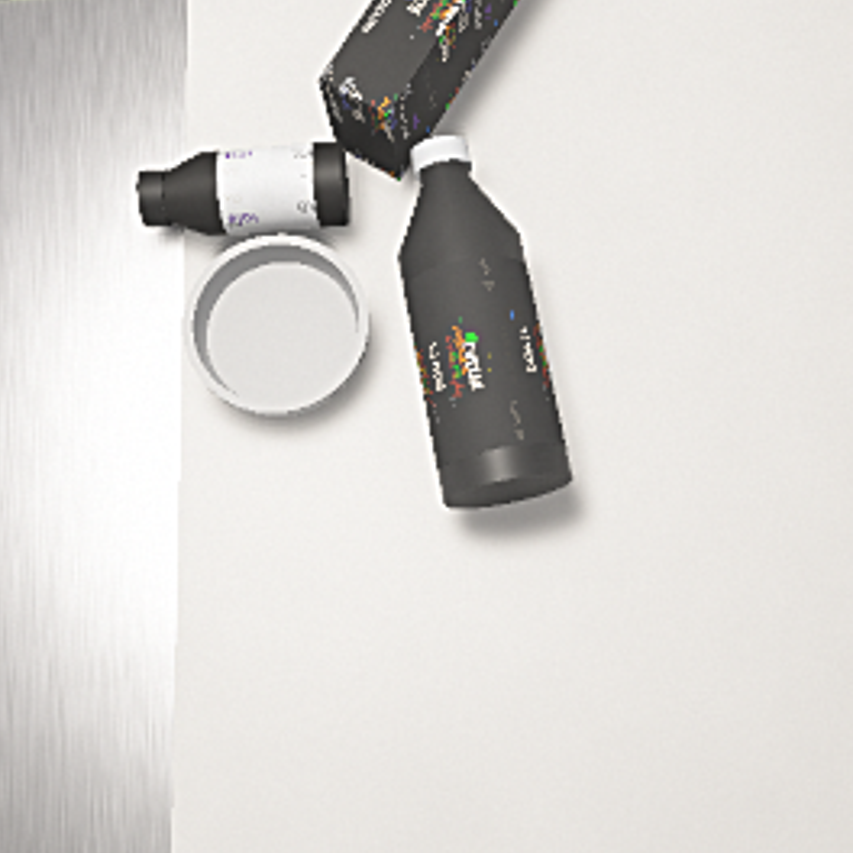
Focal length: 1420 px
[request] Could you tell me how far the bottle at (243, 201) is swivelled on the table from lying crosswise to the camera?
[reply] 4 deg.
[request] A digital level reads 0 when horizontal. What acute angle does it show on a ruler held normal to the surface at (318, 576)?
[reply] 90 deg.
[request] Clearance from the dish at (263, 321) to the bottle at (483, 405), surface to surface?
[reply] 2 centimetres.
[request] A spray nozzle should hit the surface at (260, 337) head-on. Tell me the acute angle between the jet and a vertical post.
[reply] 0 deg.
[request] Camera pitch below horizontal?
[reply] 76 deg.
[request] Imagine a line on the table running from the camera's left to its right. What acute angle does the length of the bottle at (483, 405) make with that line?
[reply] 80 deg.
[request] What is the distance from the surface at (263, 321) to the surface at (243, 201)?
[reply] 6 centimetres.
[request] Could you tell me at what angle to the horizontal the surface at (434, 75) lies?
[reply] 89 deg.
